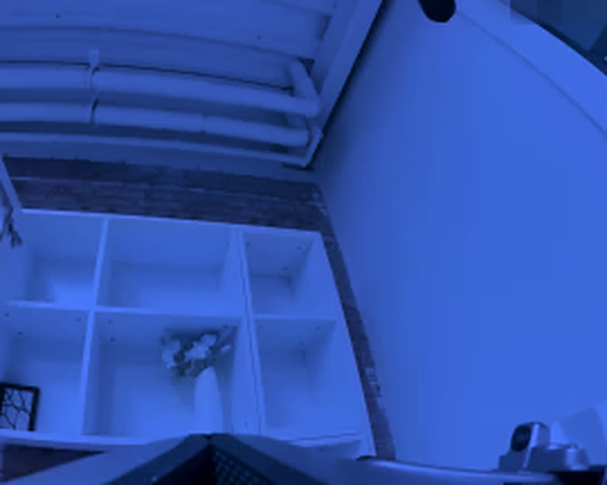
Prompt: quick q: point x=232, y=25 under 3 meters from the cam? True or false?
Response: true

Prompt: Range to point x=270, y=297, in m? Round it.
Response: I'd estimate 1.2 meters.

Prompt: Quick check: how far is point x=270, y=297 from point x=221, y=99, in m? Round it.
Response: Roughly 0.8 meters.

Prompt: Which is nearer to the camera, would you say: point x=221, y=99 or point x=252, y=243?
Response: The nearer one is point x=252, y=243.

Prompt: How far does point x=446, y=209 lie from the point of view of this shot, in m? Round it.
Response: 1.1 meters from the camera.

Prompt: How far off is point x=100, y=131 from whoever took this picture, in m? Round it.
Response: I'd estimate 1.3 meters.

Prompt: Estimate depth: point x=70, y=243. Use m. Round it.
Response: Approximately 0.9 meters.

